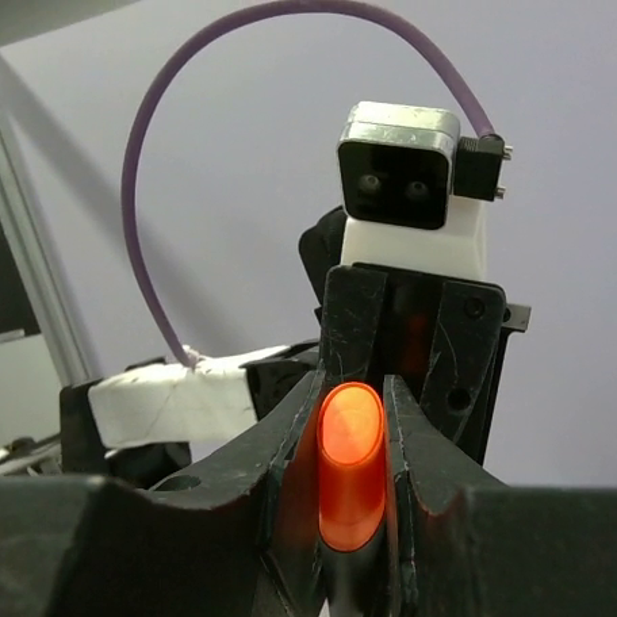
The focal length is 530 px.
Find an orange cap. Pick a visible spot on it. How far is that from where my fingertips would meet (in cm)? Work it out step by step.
Where the fingertips would meet: pixel (353, 389), depth ≈ 14.9 cm
Orange cap: pixel (352, 460), depth ≈ 11.1 cm
Ahead = object depth − fingertip depth = 11.1 − 14.9 = -3.8 cm
Right of the fingertips ≈ 0.1 cm
Down from the fingertips ≈ 1.0 cm
Straight-line distance = √(ahead² + right² + down²) = √((-3.8)² + 0.1² + 1.0²) = 3.9 cm
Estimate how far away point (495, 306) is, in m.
0.20
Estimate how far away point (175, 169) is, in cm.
68.6
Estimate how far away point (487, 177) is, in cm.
20.5
